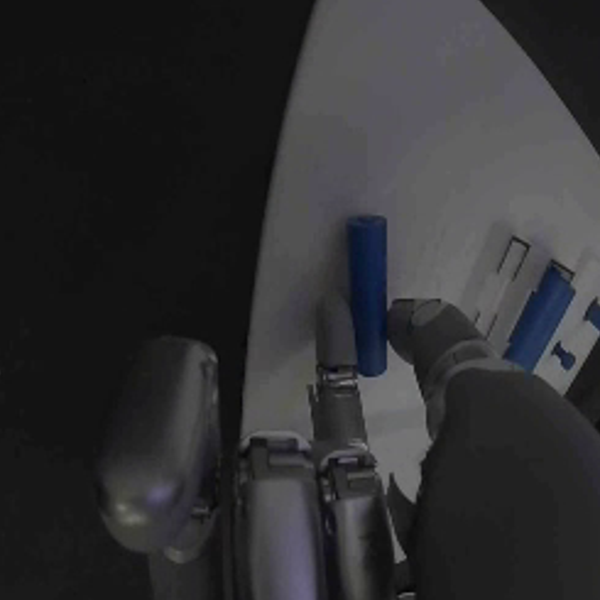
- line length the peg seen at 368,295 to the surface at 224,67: 8.1 centimetres
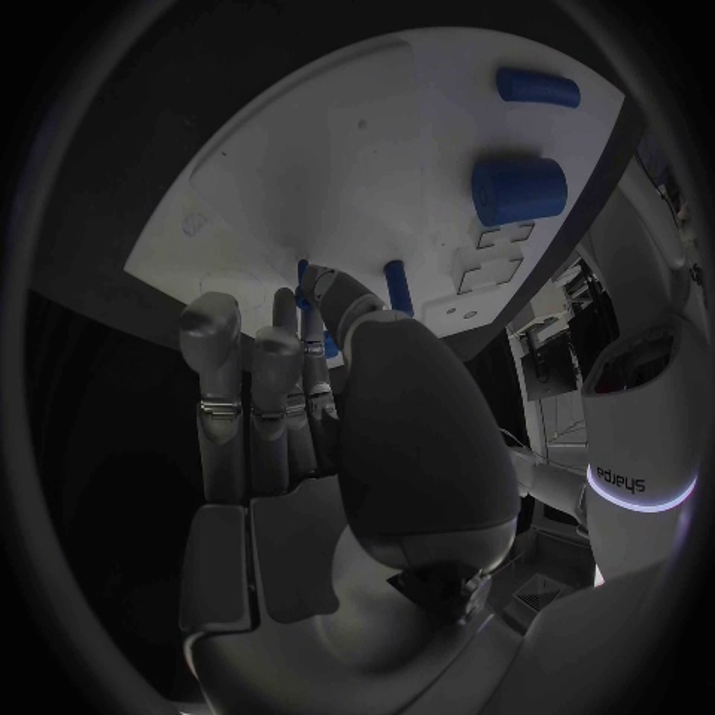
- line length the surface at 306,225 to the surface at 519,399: 156.6 centimetres
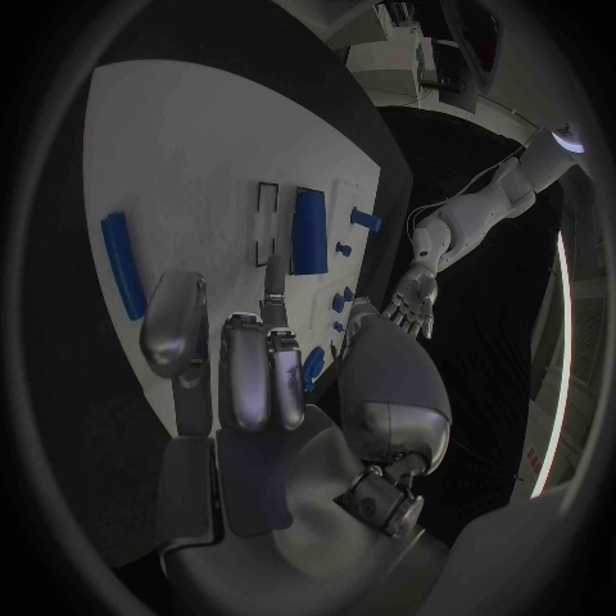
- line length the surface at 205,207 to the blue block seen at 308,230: 8.4 centimetres
